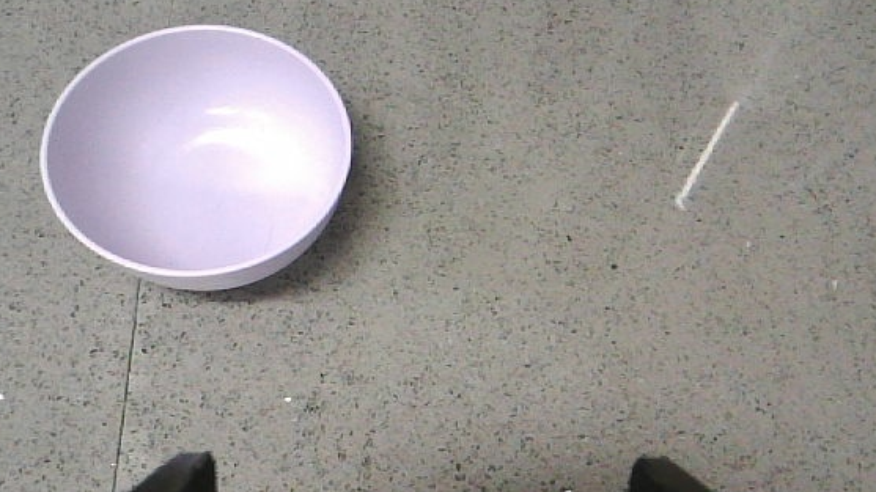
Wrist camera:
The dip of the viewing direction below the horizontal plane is 60 deg.
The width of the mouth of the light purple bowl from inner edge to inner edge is 126 mm.
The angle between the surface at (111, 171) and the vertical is 38 deg.
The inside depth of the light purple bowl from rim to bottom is 48 mm.
